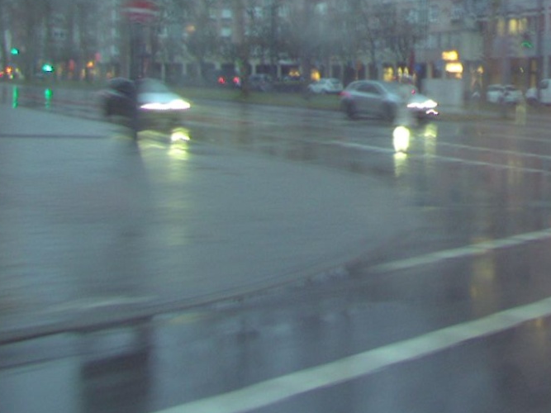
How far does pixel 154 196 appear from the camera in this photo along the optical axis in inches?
426

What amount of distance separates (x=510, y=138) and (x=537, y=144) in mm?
1241

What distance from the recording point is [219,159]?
15.6 m

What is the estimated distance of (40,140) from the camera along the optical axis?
59.4 feet

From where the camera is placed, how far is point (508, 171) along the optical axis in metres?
14.7

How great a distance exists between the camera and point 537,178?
1334 centimetres

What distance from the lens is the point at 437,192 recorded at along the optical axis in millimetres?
11875

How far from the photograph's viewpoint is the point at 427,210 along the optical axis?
10.3 m

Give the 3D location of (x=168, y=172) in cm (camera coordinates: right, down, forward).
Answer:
(-169, -56, 1337)

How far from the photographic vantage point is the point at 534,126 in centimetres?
2595

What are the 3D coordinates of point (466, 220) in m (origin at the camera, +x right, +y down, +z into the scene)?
(2.23, 0.16, 9.50)

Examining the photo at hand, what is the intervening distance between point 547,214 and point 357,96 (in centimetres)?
2148

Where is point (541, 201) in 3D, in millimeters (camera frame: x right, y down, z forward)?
(3650, -66, 11033)

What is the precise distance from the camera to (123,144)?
59.9ft
